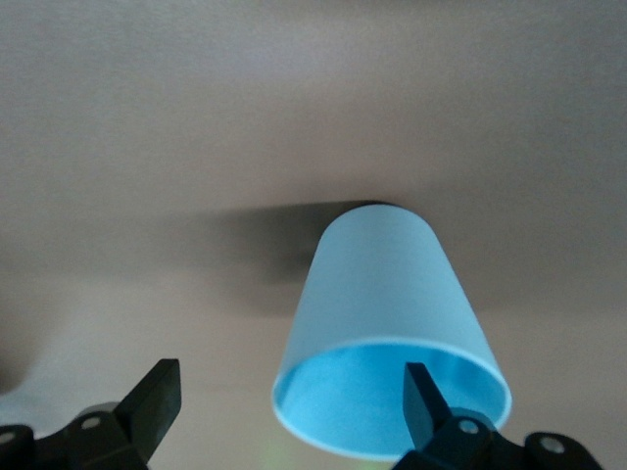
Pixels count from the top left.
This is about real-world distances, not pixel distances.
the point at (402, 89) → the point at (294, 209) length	7.0 cm.
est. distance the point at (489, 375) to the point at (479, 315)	9.9 cm.
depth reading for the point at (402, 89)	14.2 cm.
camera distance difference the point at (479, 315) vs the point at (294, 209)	3.8 cm.
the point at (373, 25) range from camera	12.9 cm.
